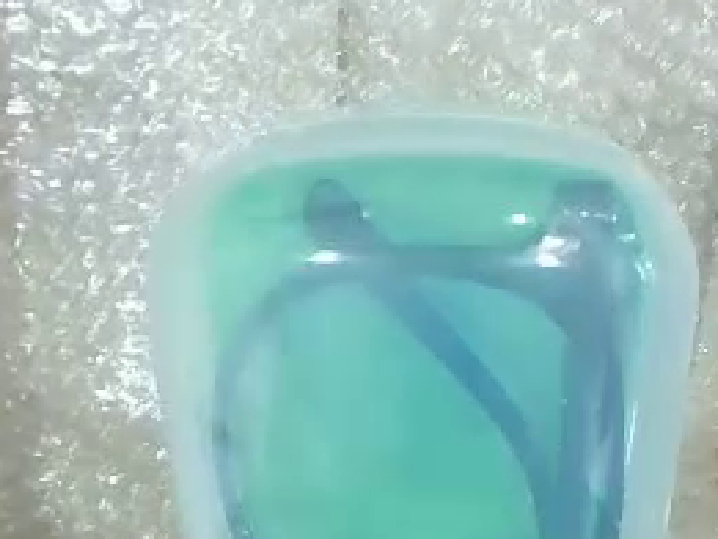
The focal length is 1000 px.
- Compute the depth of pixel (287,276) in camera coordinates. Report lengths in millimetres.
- Approx. 105 mm.
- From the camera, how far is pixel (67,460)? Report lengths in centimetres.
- Approx. 27.7 cm.
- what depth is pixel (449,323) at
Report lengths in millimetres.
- Approx. 104 mm.
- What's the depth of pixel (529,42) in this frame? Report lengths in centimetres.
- Approx. 22.7 cm.
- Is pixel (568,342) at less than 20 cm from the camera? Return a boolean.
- True
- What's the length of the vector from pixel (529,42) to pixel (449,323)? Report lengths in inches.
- Approx. 5.5 in.
